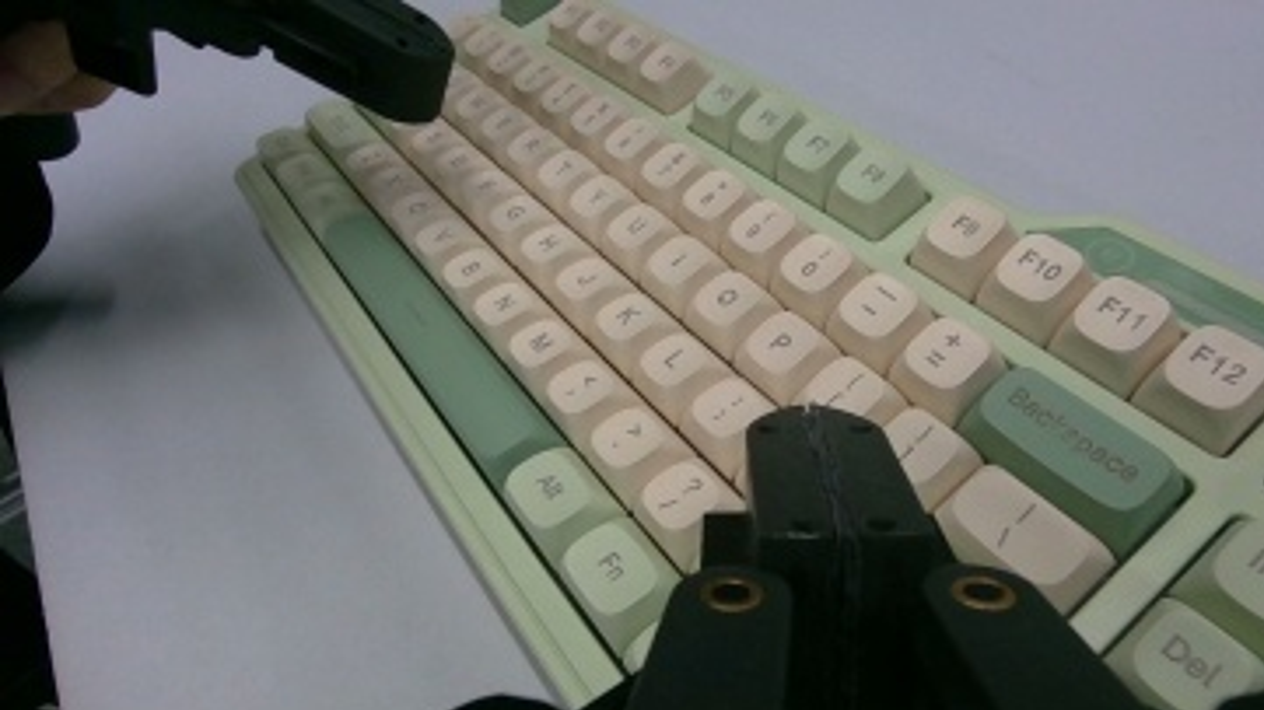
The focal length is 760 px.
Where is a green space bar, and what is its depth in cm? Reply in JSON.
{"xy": [498, 421], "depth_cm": 16.5}
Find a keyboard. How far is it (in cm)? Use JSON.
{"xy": [635, 257], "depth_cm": 18.8}
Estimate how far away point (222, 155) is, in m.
0.317
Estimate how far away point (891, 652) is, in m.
0.074
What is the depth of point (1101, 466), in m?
0.128
